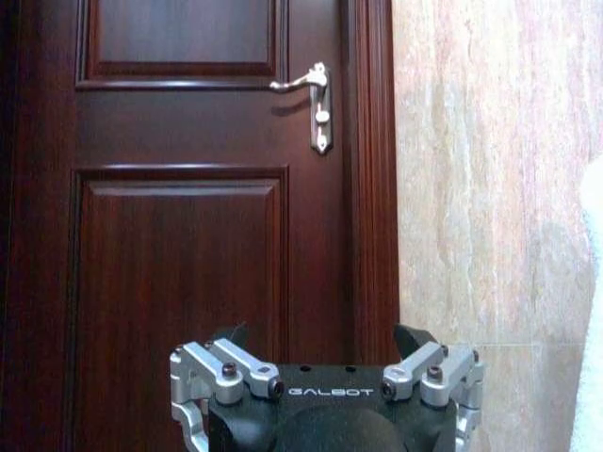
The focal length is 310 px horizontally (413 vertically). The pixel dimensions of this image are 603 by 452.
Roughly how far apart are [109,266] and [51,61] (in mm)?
346

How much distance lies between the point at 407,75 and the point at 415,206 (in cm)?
18.3

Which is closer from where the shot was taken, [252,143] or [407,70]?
[407,70]

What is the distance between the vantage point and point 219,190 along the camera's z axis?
2.089 feet

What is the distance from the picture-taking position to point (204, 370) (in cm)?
14.8

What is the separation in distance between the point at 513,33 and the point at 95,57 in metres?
0.836

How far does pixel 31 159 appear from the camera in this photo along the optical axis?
0.622 meters

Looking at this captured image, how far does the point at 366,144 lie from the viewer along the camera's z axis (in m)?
0.541

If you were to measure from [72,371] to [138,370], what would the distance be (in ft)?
0.432

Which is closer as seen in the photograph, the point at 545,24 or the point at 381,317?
the point at 381,317

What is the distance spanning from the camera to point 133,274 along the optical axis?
621 millimetres

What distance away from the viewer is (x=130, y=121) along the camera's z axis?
2.089ft

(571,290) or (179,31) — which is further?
(179,31)

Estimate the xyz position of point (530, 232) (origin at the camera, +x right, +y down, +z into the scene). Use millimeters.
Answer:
(400, 4, 546)

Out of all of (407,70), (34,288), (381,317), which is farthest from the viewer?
(34,288)

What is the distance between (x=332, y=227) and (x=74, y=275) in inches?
20.83

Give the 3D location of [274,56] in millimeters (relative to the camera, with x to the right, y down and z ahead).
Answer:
(-69, -278, 658)

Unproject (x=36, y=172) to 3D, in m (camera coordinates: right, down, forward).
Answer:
(-0.554, -0.087, 0.622)

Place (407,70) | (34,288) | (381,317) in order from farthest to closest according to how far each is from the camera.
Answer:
(34,288) → (407,70) → (381,317)

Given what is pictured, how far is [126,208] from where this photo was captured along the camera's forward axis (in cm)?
62.8

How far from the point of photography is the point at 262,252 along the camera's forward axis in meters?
0.632

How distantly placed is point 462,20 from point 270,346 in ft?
1.964

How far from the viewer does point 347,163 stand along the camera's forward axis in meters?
0.606
